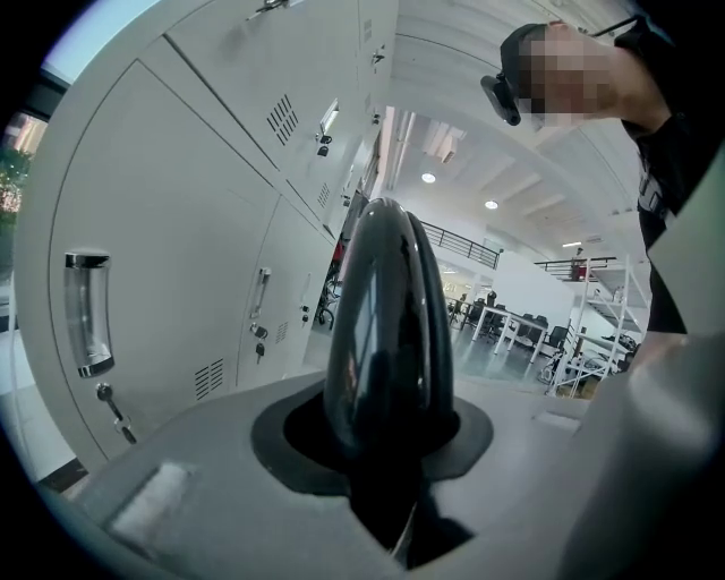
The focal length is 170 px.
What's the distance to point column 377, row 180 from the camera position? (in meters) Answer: approx. 6.11 m
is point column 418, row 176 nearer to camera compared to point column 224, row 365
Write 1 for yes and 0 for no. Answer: 0
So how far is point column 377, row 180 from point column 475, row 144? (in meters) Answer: approx. 3.71 m
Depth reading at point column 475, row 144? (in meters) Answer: approx. 3.92 m
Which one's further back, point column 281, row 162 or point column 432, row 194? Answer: point column 432, row 194
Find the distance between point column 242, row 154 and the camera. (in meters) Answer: approx. 0.16 m
